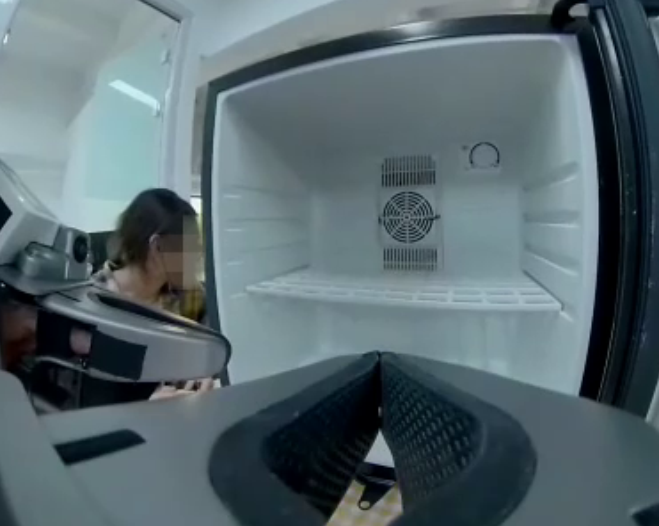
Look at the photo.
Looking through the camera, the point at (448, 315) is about 40.0 cm away.
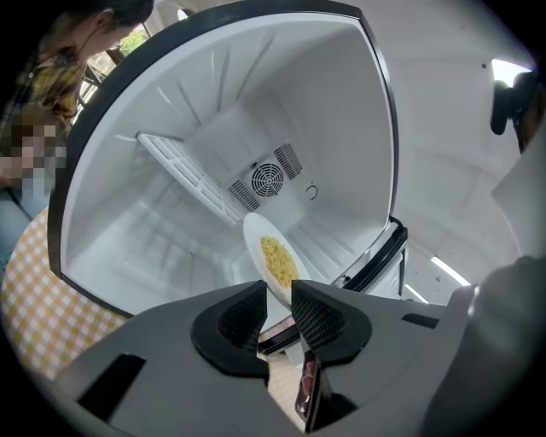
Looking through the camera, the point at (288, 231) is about 40.2 cm away.
